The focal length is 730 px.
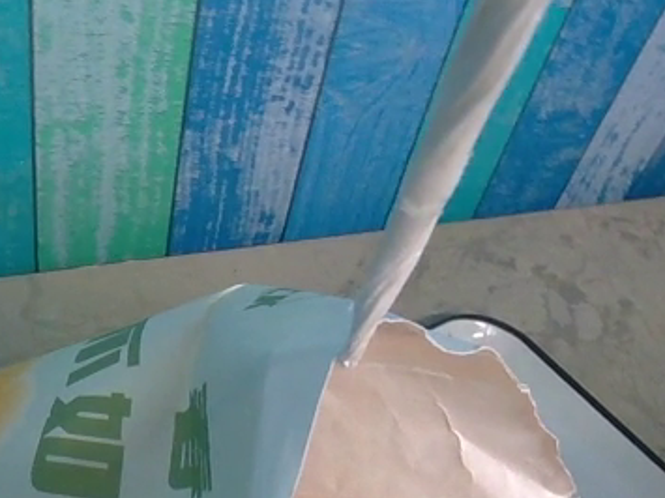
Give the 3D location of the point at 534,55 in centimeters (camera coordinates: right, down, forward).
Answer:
(14.8, -14.2, 58.6)

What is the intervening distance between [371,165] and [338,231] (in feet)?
0.203

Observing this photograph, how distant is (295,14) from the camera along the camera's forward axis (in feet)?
1.530

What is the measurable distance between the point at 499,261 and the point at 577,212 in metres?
0.134

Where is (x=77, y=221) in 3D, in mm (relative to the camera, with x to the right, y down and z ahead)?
(-172, -19, 481)

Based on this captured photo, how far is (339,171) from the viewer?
0.566 metres

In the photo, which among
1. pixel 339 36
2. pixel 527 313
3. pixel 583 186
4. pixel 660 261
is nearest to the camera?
pixel 339 36

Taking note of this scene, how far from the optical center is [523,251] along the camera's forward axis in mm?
632

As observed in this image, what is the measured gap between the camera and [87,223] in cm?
48.5

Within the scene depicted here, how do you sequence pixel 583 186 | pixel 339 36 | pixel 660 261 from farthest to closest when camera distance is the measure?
pixel 583 186, pixel 660 261, pixel 339 36

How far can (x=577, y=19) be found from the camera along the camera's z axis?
581 millimetres

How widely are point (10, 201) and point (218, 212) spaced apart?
148mm

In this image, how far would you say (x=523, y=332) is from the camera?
55.2cm

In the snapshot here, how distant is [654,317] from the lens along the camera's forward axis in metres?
0.610

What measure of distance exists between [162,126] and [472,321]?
0.818ft

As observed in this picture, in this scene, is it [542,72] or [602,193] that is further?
[602,193]

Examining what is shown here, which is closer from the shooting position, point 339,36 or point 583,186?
point 339,36

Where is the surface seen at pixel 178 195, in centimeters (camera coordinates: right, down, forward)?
(-10.8, -3.7, 50.9)

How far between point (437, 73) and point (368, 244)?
13.4cm

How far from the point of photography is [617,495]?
0.449 meters

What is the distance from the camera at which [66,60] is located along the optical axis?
412 mm

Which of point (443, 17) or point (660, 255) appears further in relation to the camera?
point (660, 255)

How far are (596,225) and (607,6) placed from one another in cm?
19.3
